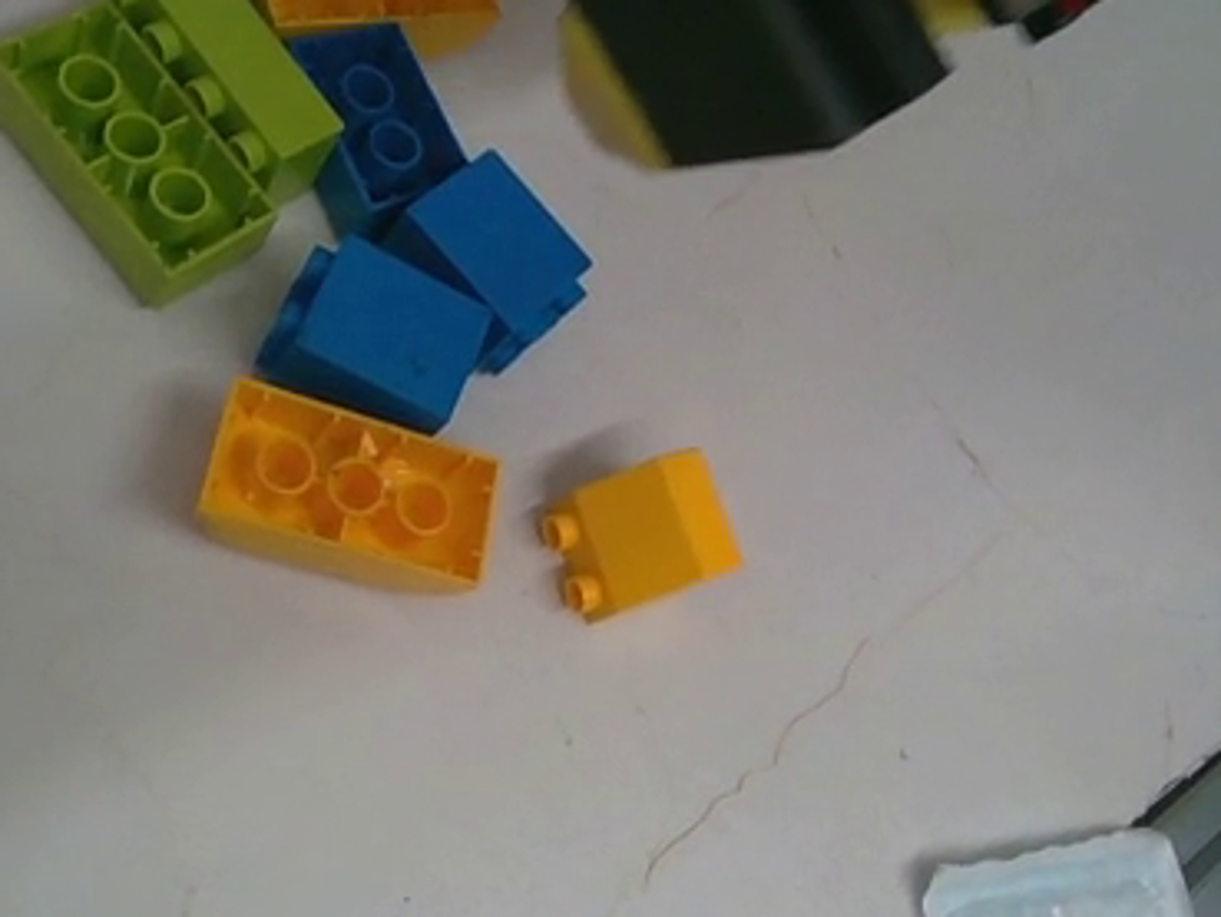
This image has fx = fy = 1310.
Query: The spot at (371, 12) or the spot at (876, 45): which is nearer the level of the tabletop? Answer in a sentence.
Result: The spot at (371, 12) is lower.
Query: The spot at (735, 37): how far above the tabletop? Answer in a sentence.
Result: It's 14.0 centimeters up.
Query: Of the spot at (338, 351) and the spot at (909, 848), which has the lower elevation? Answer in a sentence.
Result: It's the spot at (909, 848).
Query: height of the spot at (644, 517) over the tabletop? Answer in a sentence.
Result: It's 2.6 centimeters up.
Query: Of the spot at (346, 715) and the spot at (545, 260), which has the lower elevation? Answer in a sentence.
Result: It's the spot at (346, 715).
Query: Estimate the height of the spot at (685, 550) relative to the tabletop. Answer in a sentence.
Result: Its height is 3.2 centimeters.
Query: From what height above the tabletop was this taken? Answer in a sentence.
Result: The camera is at 28.5 centimeters.
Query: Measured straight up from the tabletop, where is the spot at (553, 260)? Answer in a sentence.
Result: Its height is 3.2 centimeters.
